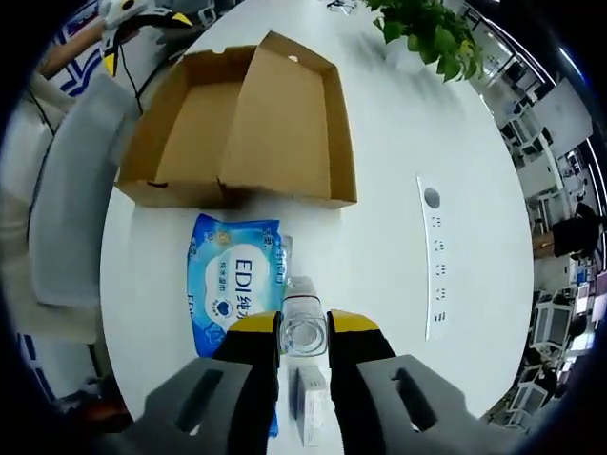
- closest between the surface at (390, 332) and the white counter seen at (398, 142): the surface at (390, 332)
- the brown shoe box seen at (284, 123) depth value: 24 cm
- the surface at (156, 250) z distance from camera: 24 cm
